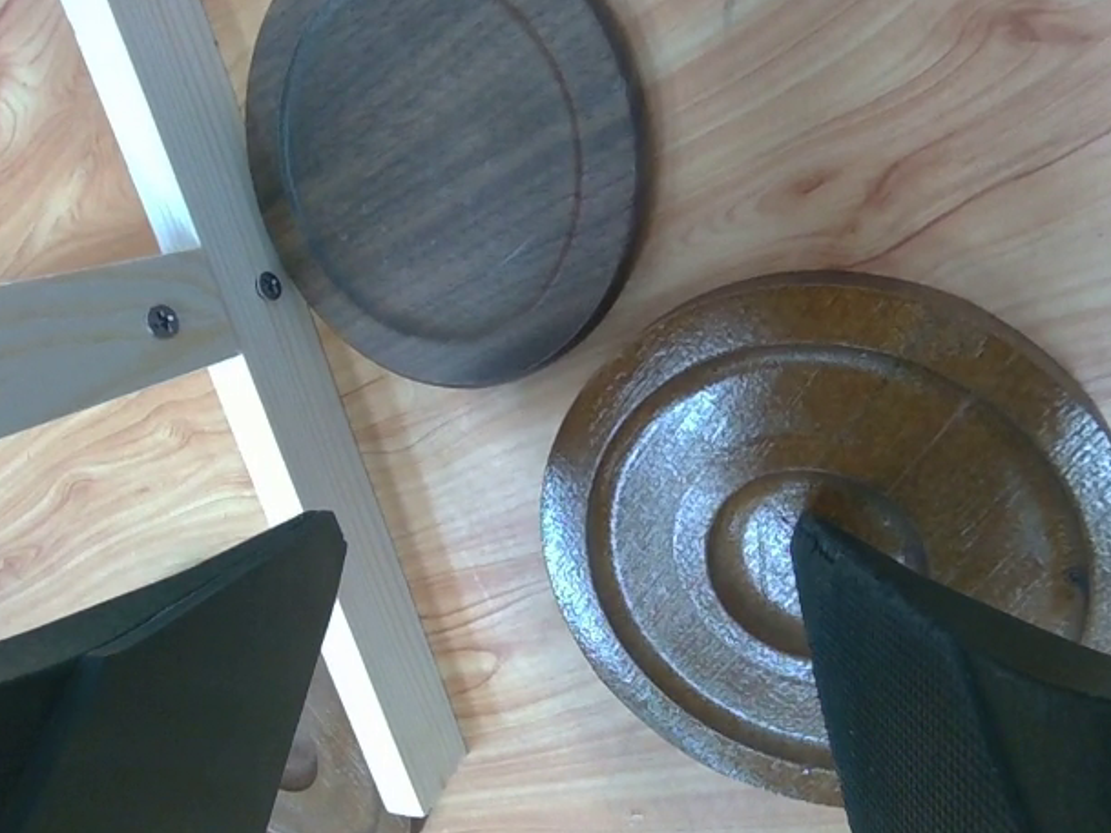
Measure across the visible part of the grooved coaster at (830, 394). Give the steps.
True size ≈ 10.4 cm
Opposite edges: (579, 640), (1086, 396)
Size in the image = √((1086 − 579)² + (640 − 396)²) = 563 px
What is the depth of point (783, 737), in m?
0.156
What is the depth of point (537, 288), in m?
0.152
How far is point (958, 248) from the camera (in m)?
0.127
